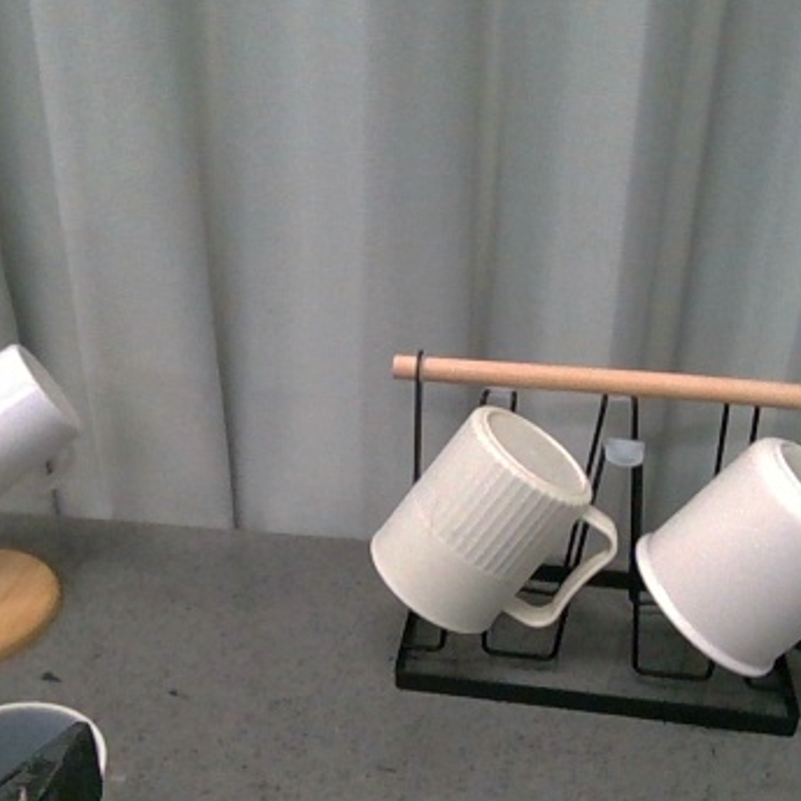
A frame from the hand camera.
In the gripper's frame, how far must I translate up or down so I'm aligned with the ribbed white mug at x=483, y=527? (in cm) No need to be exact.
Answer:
Down by 15 centimeters
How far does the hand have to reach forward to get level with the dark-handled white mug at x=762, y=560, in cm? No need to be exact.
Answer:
29 centimeters
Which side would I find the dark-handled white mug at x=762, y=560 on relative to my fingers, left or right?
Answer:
Right
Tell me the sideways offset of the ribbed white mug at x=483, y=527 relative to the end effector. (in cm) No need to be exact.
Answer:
Right by 4 centimeters
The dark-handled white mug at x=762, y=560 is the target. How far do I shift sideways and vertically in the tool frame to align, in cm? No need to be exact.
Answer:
Right by 17 centimeters / down by 15 centimeters
